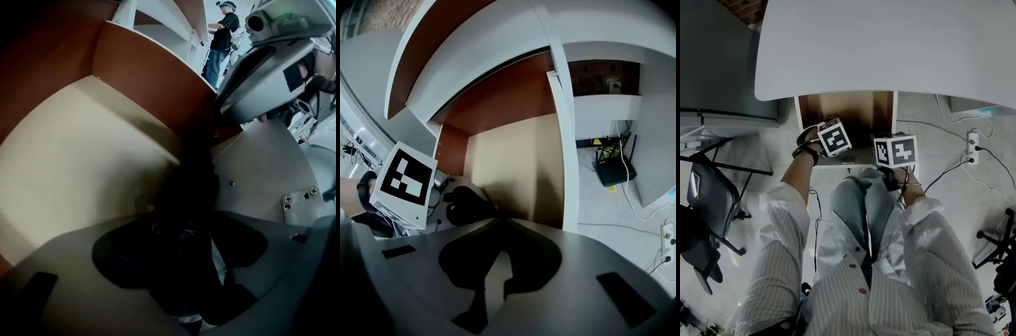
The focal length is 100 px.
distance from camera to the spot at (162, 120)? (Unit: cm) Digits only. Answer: 17.7
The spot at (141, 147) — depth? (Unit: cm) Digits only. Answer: 14.1
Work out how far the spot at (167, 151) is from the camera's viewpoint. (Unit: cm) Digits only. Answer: 16.7
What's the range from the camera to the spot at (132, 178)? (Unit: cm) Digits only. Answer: 12.1
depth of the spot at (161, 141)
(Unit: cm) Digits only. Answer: 16.6
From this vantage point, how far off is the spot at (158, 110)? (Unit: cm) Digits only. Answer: 16.2
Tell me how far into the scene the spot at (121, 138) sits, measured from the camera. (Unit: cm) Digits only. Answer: 12.6
